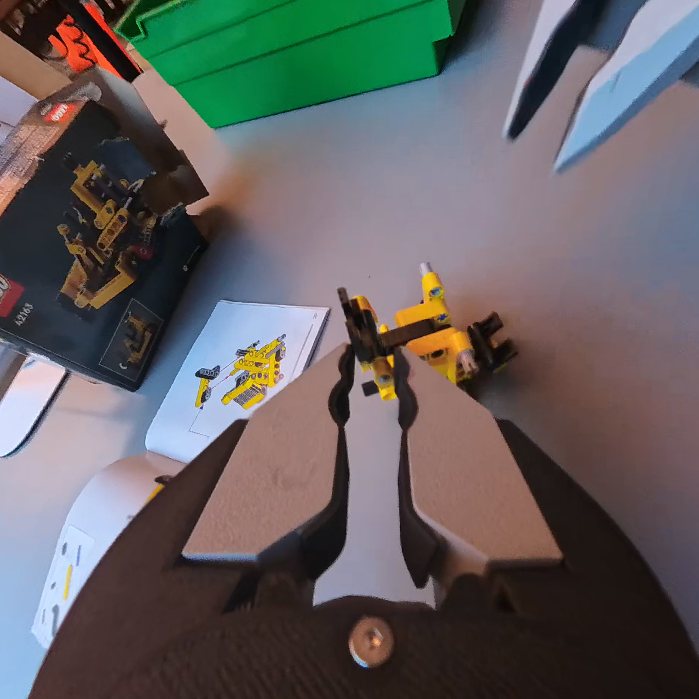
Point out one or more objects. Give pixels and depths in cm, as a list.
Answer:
- green bin [292,36]: 32.7 cm

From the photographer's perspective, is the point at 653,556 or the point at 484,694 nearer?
the point at 484,694

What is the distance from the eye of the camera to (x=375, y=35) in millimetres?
306

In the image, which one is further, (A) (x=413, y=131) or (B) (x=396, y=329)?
(A) (x=413, y=131)

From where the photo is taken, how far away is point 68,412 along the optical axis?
319 mm

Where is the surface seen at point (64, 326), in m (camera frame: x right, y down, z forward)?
(-0.171, -0.012, 0.242)

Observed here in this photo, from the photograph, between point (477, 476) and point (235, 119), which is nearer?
point (477, 476)

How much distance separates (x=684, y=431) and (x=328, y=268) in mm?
218

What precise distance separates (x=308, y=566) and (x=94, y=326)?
0.833 ft

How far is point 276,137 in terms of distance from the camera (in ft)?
1.265

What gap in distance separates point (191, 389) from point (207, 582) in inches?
8.75

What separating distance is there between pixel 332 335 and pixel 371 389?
80 millimetres

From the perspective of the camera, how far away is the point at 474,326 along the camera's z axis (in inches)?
6.54

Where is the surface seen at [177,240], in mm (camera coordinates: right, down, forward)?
(-134, -84, 316)

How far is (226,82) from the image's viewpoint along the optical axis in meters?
0.389

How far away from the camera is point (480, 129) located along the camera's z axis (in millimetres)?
269

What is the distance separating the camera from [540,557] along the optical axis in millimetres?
58

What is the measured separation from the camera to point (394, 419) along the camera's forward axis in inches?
7.59
